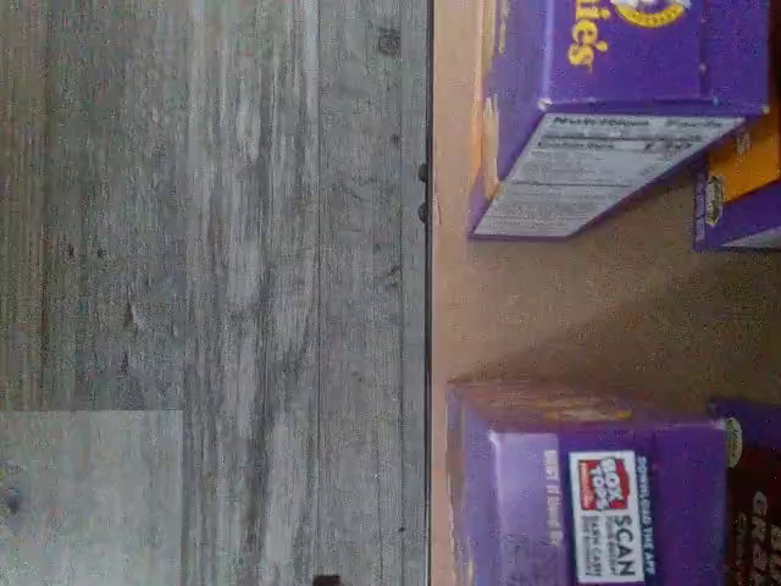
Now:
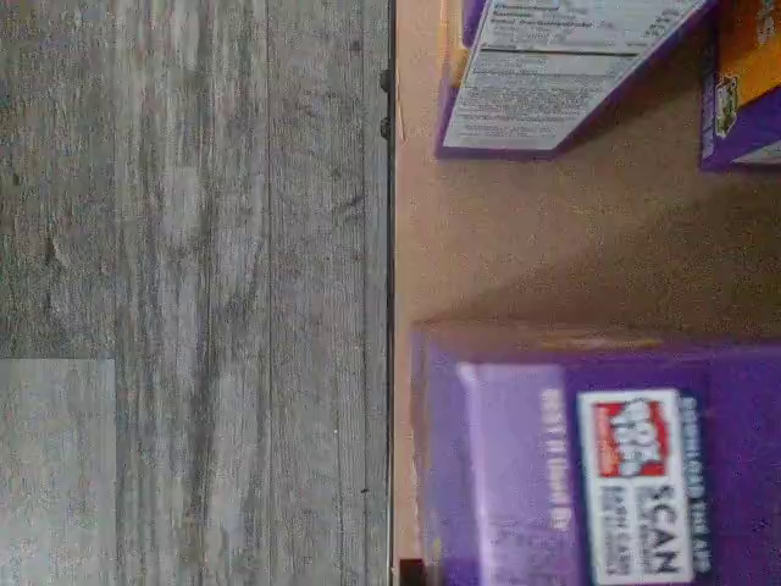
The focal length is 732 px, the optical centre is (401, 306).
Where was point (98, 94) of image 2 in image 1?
[173, 181]
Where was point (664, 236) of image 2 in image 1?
[664, 307]
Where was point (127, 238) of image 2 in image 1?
[196, 304]
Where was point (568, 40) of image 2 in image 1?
[579, 179]
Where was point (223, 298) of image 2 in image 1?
[278, 356]
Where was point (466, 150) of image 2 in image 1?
[495, 236]
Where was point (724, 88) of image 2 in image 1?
[712, 184]
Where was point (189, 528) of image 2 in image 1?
[245, 559]
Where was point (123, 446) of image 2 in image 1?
[189, 487]
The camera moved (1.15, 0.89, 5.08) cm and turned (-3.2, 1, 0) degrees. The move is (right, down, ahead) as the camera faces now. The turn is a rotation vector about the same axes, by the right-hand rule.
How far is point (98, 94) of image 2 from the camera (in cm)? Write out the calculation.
Same point in image 1: (173, 181)
Lens distortion: small
Without the rotation = (173, 181) rotated by (3.2, -1, 0) degrees = (156, 138)
Parallax in x = 156 - 98 = 58 px
Pixels from centre = 156 - 401 = -245 px
Depth = (focal length · move right - pixels from centre · move ahead) / parallax = (732 · 1.15 - (-245) · 5.08) / 58 = (841.8 - (-1244.6)) / 58 = 2086.4 / 58 = 36.0 cm
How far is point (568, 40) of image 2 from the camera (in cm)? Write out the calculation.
Same point in image 1: (579, 179)
Lens distortion: small
Without the rotation = (579, 179) rotated by (3.2, -1, 0) degrees = (567, 137)
Parallax in y = 137 - 40 = 97 px
Pixels from centre = 137 - 306 = -169 px
Depth = (focal length · move down - pixels from centre · move ahead) / parallax = (732 · 0.89 - (-169) · 5.08) / 97 = (651.48 - (-858.52)) / 97 = 1510 / 97 = 15.6 cm
